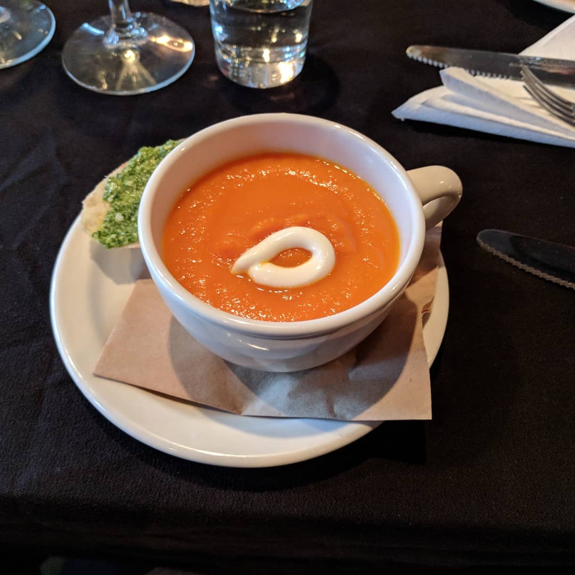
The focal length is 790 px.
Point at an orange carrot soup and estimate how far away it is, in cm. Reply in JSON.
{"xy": [273, 210], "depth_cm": 32.9}
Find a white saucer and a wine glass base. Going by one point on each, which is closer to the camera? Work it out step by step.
White saucer: pixel (165, 417), depth ~ 30.4 cm
Wine glass base: pixel (129, 56), depth ~ 49.0 cm
Depths: 30.4 < 49.0
Answer: white saucer
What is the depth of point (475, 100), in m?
0.44
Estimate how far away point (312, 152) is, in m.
0.34
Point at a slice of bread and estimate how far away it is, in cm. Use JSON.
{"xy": [98, 208], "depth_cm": 36.2}
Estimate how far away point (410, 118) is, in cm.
45.3
